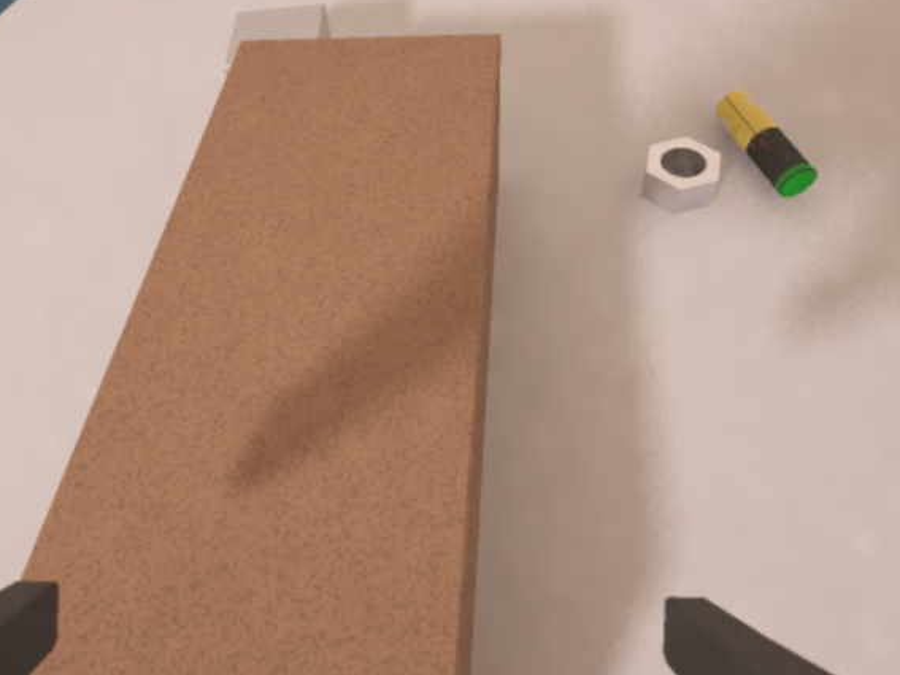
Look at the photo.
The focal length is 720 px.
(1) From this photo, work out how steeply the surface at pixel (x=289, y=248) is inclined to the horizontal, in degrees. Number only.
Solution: 0
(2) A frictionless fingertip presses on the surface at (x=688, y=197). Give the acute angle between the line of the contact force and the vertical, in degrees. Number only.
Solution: 90
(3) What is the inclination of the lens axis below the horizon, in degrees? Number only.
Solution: 56
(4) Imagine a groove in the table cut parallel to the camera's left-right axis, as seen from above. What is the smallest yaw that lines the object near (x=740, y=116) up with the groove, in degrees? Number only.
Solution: 74
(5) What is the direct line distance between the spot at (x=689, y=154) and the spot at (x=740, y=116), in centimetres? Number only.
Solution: 2.9
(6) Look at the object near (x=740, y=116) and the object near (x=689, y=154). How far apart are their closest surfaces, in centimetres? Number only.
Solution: 1.6
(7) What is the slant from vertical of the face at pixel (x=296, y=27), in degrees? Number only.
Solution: 90
